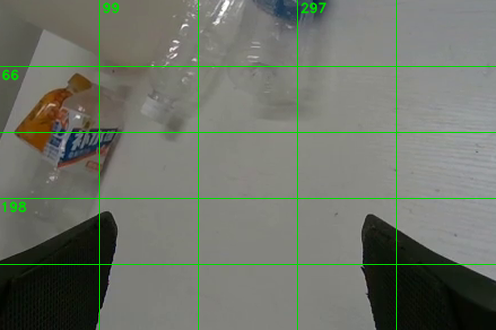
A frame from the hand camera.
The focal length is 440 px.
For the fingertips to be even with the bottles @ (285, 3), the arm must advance 312 mm.
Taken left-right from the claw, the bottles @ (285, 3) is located 31 mm to the right.
